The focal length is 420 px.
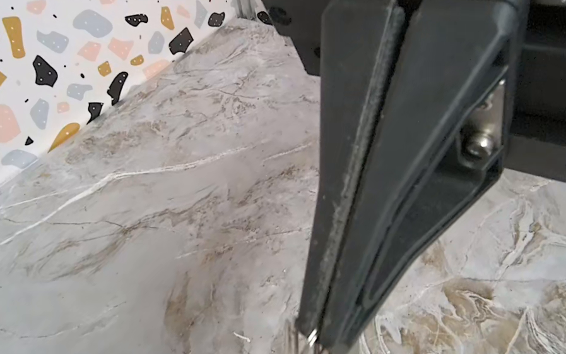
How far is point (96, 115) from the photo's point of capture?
2.286 ft

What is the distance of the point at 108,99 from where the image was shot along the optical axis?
0.71 metres

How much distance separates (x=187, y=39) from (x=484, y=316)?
0.67 metres

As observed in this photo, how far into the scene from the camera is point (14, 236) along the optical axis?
0.51 m

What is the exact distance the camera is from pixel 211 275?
436mm

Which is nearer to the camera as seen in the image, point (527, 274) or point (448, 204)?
point (448, 204)

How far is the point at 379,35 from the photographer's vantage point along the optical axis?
0.10 m

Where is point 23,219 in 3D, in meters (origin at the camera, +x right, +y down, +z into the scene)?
(-0.316, 0.049, 0.528)

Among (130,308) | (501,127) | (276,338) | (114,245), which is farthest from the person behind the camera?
(114,245)

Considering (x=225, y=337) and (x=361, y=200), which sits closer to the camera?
(x=361, y=200)

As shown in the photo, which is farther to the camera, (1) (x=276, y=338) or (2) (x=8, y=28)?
(2) (x=8, y=28)

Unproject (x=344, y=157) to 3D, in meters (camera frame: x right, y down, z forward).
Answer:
(0.015, -0.004, 0.100)

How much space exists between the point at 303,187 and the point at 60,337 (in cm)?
28.6

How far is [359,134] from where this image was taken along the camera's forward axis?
99mm

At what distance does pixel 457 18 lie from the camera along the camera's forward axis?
9.2 cm

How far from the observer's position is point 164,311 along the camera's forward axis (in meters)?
0.41

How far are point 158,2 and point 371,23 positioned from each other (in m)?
0.71

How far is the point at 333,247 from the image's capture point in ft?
0.32

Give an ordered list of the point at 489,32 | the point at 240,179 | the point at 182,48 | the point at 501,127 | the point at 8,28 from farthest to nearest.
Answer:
the point at 182,48 > the point at 8,28 > the point at 240,179 > the point at 501,127 > the point at 489,32

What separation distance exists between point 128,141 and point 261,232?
0.26 metres

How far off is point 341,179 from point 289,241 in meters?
0.36

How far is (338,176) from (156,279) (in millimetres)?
384

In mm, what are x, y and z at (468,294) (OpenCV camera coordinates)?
(173, 102, 385)
